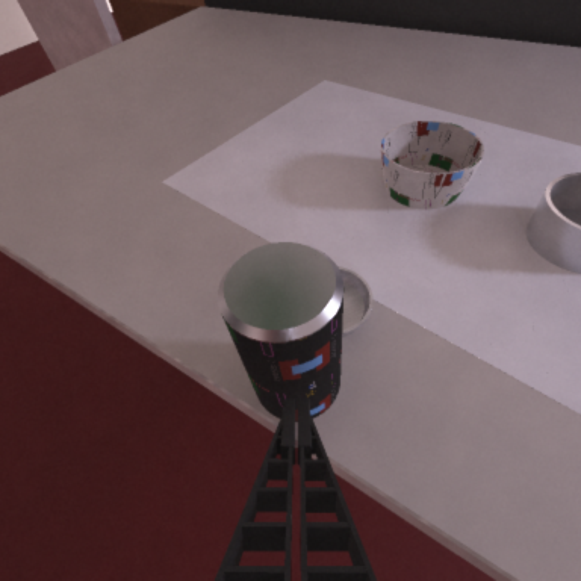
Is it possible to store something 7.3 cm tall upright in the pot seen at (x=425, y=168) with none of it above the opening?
no
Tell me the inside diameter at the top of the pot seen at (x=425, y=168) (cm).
9.9 cm
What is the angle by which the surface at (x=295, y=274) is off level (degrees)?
0°
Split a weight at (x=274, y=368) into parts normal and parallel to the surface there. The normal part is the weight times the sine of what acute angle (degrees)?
0°
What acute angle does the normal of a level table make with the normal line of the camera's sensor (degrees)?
39°
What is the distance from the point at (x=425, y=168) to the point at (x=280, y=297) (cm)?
33.7 cm
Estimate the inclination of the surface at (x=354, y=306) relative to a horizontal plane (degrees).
1°
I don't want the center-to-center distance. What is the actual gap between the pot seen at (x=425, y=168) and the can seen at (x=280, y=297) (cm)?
19.1 cm
